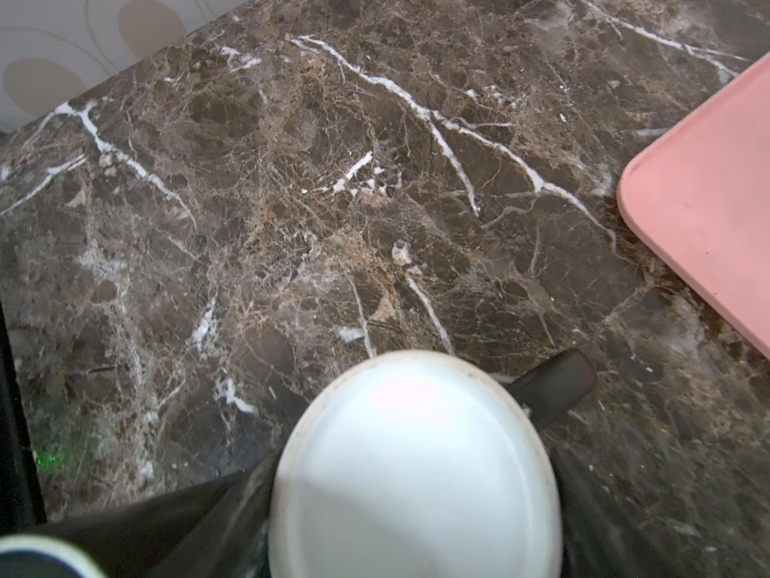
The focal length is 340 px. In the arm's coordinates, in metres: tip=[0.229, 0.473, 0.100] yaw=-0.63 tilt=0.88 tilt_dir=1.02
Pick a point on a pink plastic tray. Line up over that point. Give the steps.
Pink plastic tray: pixel (759, 197)
Where the gripper would land: (429, 450)
Offset right in the image ≈ 0.204 m
Offset up in the image ≈ 0.129 m
Image right, in the arm's axes = (cos(yaw), sin(yaw)) = (cos(-0.63), sin(-0.63)) = (0.808, -0.589)
Image up, in the arm's axes = (-sin(yaw), cos(yaw)) = (0.589, 0.808)
Move = offset right * image right + offset up * image up = 0.204 * (0.808, -0.589) + 0.129 * (0.589, 0.808) = (0.241, -0.016) m
New position = tip + move = (0.229, 0.473) + (0.241, -0.016) = (0.470, 0.457) m
Length of the move = sqrt(0.241^2 + (-0.016)^2) = 0.242 m
Lined up to begin with (within 0.02 m)? 0.242 >= 0.02, so no
